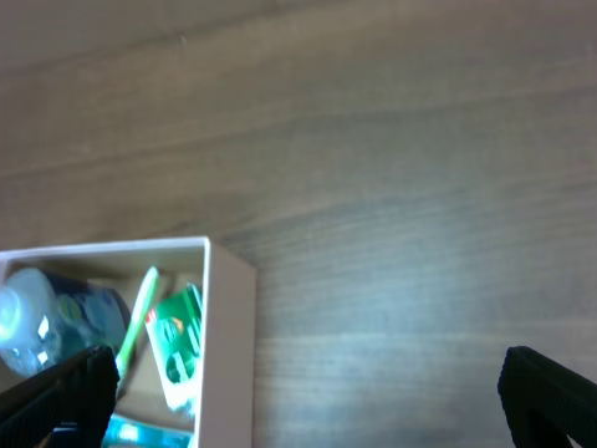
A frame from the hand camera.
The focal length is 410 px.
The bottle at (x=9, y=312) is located 26.2 cm from the end effector's fingertips.
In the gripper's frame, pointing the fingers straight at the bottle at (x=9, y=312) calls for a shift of 19.7 cm left and 9.5 cm down.
